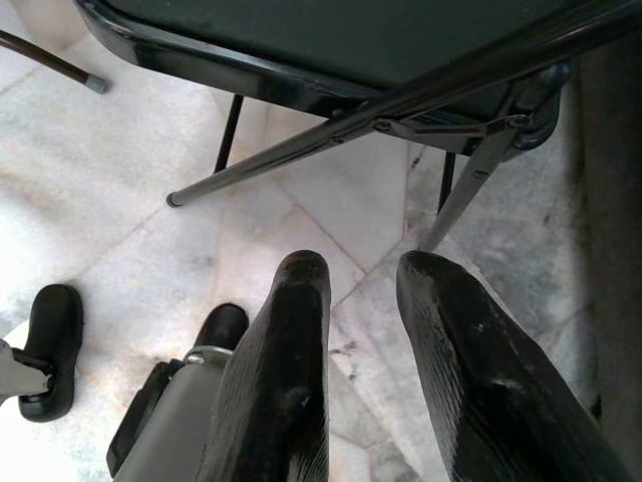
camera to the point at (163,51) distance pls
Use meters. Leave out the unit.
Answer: 0.281
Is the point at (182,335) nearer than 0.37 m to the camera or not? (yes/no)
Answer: no
